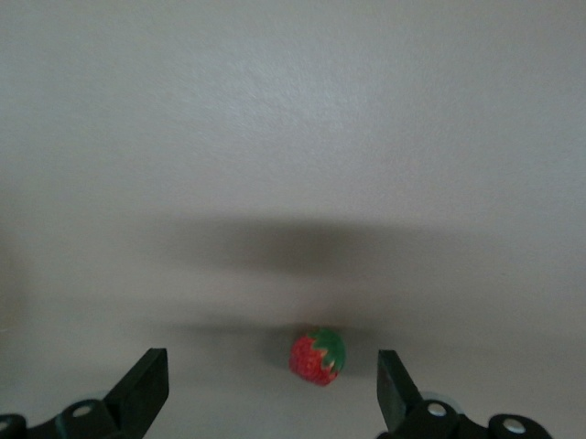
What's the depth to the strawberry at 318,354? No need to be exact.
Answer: approx. 8in
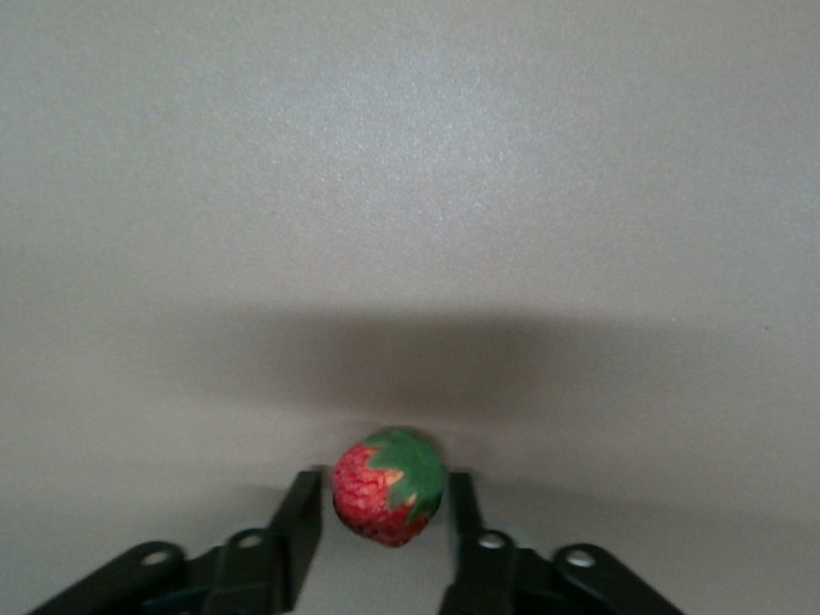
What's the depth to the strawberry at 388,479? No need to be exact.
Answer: approx. 5in
